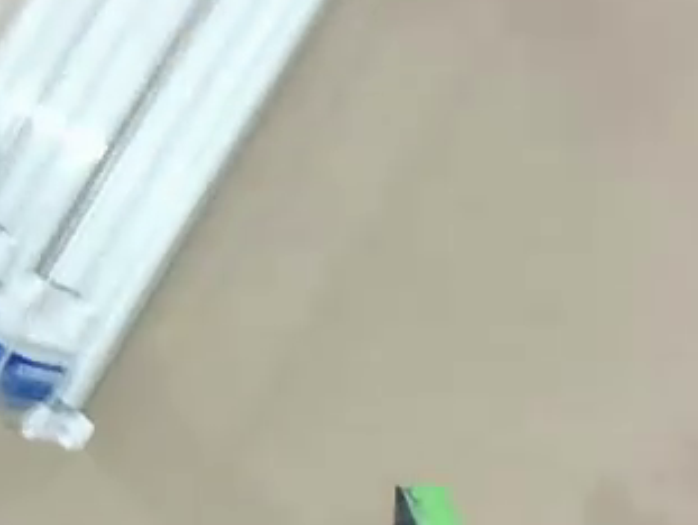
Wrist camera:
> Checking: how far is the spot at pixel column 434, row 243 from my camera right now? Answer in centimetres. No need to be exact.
38 centimetres
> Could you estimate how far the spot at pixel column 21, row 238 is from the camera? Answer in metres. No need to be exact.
0.47 metres
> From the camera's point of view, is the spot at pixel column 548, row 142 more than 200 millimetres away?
yes
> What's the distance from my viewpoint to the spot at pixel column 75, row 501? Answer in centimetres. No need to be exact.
42 centimetres
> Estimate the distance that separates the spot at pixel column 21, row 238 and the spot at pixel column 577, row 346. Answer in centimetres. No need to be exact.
33 centimetres
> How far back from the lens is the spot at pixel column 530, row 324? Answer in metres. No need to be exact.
0.35 metres
